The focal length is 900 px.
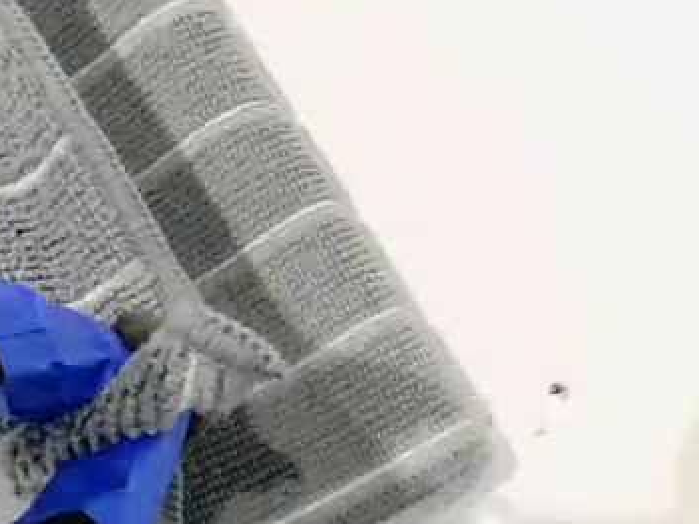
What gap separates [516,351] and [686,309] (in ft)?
0.104

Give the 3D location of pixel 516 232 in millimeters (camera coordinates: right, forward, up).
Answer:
(32, 182, 6)

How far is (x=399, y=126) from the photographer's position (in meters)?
0.189

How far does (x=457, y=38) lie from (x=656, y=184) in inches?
1.83

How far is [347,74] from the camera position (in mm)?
192

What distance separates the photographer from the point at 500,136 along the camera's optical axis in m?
0.181

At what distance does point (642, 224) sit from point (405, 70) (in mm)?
54

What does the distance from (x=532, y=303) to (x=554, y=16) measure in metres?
0.054

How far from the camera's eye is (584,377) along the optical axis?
0.590 ft

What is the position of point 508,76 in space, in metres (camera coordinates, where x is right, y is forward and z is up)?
(0.030, 0.178, 0.035)

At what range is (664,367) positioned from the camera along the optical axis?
0.570 feet

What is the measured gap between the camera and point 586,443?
181 millimetres

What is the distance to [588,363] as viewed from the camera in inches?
7.06

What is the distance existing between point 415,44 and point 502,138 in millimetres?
26

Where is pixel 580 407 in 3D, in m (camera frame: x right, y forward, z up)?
(0.045, 0.181, -0.028)

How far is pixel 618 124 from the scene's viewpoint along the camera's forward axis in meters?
0.172

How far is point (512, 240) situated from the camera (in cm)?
18.2
